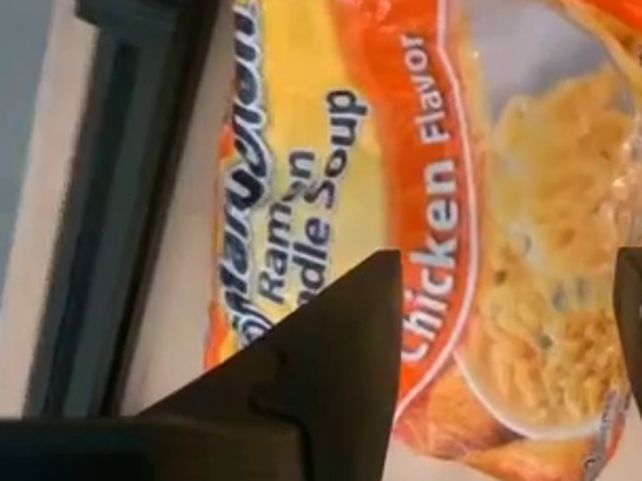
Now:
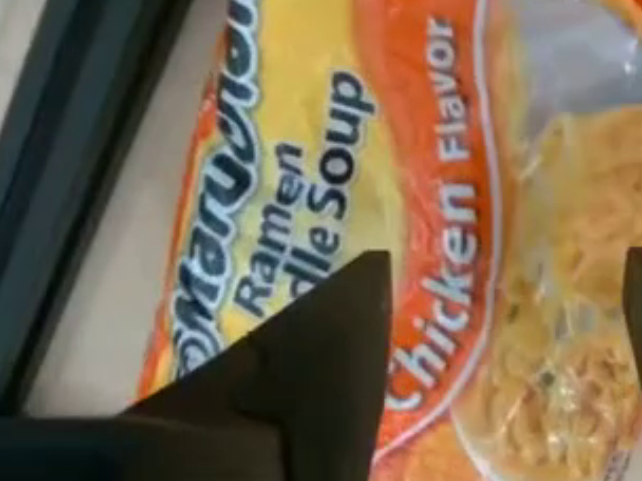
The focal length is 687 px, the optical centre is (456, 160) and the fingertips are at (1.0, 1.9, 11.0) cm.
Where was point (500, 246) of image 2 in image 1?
[481, 213]
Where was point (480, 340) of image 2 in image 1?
[468, 294]
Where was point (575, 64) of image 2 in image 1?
[526, 51]
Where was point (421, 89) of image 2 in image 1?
[405, 91]
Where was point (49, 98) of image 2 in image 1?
[102, 151]
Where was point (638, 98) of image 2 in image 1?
[584, 71]
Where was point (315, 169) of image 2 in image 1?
[322, 169]
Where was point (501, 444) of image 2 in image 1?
[504, 389]
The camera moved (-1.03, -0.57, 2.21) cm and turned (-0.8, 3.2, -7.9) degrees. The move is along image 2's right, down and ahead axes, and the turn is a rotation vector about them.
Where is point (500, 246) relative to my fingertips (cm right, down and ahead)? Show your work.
Same point in image 1: (481, 213)
Lens distortion: small
With the camera's turn undone = (481, 213) rotated by (0.8, -3.2, 7.9) degrees = (436, 204)
Shift in x = 436 - 500 = -64 px
Pixels from centre = 436 - 456 = -20 px
Depth = (focal length * move right - pixels from centre * move ahead) / shift = (687 * (-1.03) - (-20) * 2.21) / (-64) = (-707.61 - (-44.2)) / (-64) = -663.41 / (-64) = 10.4 cm
Right of the camera = (x - centre x) * depth / focal length = (500 - 456) * 10.4 / 687 = 0.7 cm
Down from the camera = (y - centre y) * depth / focal length = (246 - 160) * 10.4 / 687 = 1.3 cm
From the fingertips = (right, down, depth) - fingertips = (0.7, 1.3, 10.4) - (1.0, 1.9, 11.0) = (-0.3, -0.6, -0.6) cm
Would closing now pinch that exact spot? yes
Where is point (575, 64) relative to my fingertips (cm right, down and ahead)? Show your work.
Same point in image 1: (526, 51)
Lens distortion: small
With the camera's turn undone = (526, 51) rotated by (0.8, -3.2, 7.9) degrees = (503, 50)
Shift in x = 503 - 575 = -72 px
Pixels from centre = 503 - 456 = 47 px
Depth = (focal length * move right - pixels from centre * move ahead) / shift = (687 * (-1.03) - 47 * 2.21) / (-72) = (-707.61 - 103.87) / (-72) = -811.48 / (-72) = 11.3 cm
Right of the camera = (x - centre x) * depth / focal length = (575 - 456) * 11.3 / 687 = 2.0 cm
Down from the camera = (y - centre y) * depth / focal length = (64 - 160) * 11.3 / 687 = -1.6 cm
From the fingertips = (right, down, depth) - fingertips = (2.0, -1.6, 11.3) - (1.0, 1.9, 11.0) = (1.0, -3.5, 0.3) cm
Would closing now pinch that exact spot? no
